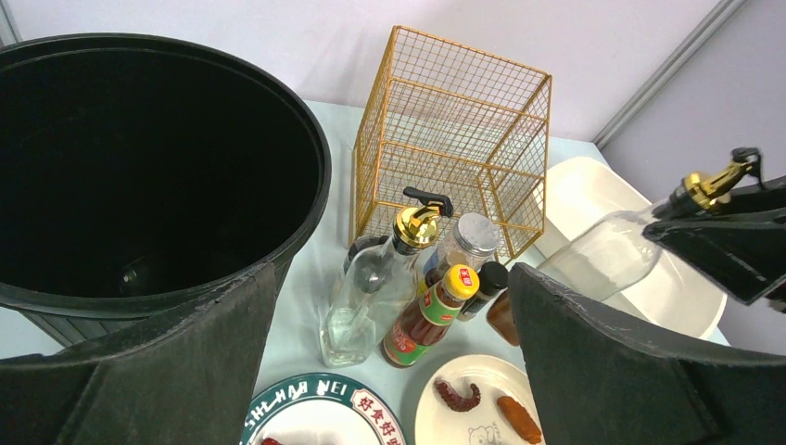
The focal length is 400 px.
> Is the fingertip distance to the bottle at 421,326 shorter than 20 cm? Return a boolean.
false
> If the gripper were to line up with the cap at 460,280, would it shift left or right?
Right for the cap at 460,280.
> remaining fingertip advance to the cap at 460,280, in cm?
That'd be 11.8 cm.
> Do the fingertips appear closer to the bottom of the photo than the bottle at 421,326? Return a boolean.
False.
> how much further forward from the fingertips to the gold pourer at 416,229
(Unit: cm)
About 10.7 cm.
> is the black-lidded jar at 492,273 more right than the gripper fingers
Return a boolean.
true
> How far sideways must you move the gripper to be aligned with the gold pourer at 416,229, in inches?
That's 0.7 in to the right.
